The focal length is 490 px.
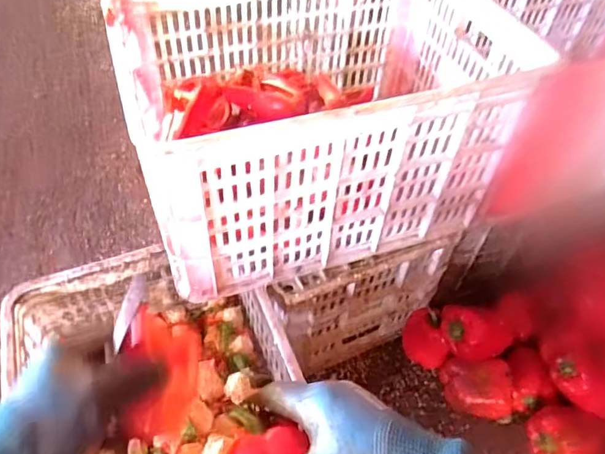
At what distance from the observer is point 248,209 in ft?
1.92

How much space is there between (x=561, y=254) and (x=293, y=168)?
2.437 feet

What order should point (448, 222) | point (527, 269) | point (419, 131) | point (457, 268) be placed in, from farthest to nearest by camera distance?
point (527, 269) > point (457, 268) > point (448, 222) > point (419, 131)

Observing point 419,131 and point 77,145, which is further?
point 77,145

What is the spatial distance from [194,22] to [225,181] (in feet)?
1.07

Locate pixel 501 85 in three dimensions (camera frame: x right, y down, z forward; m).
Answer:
(0.227, -0.161, 0.569)

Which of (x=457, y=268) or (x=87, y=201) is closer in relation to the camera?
(x=457, y=268)

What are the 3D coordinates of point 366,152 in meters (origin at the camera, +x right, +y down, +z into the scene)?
(0.076, -0.088, 0.586)

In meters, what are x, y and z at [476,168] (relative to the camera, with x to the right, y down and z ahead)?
(0.243, -0.083, 0.698)

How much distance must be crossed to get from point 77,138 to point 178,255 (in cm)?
85.3

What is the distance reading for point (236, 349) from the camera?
0.77m

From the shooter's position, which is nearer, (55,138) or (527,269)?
(527,269)

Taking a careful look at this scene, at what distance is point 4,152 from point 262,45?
83.4cm

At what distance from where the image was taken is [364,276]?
2.461 ft

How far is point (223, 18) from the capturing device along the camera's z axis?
73.7cm

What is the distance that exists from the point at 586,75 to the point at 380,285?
2.090 feet

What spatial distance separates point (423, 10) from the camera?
2.651ft

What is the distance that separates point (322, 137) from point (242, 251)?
195 mm

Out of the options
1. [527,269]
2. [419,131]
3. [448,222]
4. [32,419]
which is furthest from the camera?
[527,269]

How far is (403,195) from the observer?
682 mm

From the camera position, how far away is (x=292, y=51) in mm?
827

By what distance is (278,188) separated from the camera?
0.58 metres

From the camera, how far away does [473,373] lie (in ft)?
2.80
